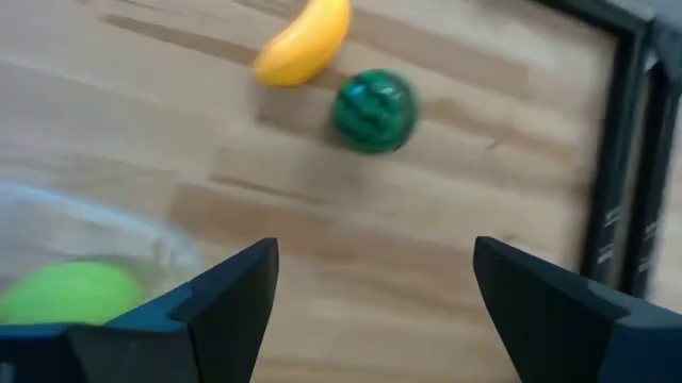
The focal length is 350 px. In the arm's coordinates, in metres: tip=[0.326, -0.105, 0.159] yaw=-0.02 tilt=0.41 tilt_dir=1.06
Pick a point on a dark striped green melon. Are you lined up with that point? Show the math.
Dark striped green melon: at (372, 110)
Where the gripper would land: (315, 217)
Gap right in the image ~ 0.035 m
Gap up in the image ~ 0.078 m
Image right, in the arm's axes = (cos(yaw), sin(yaw)) = (cos(-0.02), sin(-0.02)) = (1.000, -0.020)
Image up, in the arm's axes = (-sin(yaw), cos(yaw)) = (0.020, 1.000)
Move = gap right * image right + gap up * image up = 0.035 * (1.000, -0.020) + 0.078 * (0.020, 1.000) = (0.037, 0.077) m
Goal = tip + move = (0.326, -0.105) + (0.037, 0.077) = (0.363, -0.028) m
Length of the move = sqrt(0.037**2 + 0.077**2) = 0.085 m
Lined up (within 0.02 m)? 0.085 >= 0.02, so no
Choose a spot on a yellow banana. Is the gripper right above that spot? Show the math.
Yellow banana: at (304, 43)
Where the gripper would land: (315, 217)
Gap right in the image ~ -0.013 m
Gap up in the image ~ 0.126 m
Image right, in the arm's axes = (cos(yaw), sin(yaw)) = (cos(-0.02), sin(-0.02)) = (1.000, -0.020)
Image up, in the arm's axes = (-sin(yaw), cos(yaw)) = (0.020, 1.000)
Move = gap right * image right + gap up * image up = -0.013 * (1.000, -0.020) + 0.126 * (0.020, 1.000) = (-0.010, 0.126) m
Goal = tip + move = (0.326, -0.105) + (-0.010, 0.126) = (0.316, 0.021) m
Length of the move = sqrt((-0.010)**2 + 0.126**2) = 0.126 m
Lined up (within 0.02 m)? 0.126 >= 0.02, so no
